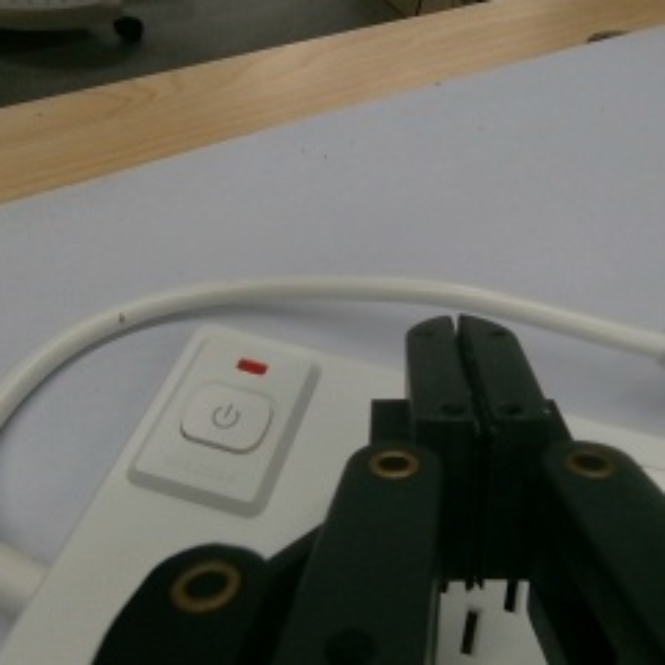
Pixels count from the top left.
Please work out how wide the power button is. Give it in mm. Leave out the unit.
18

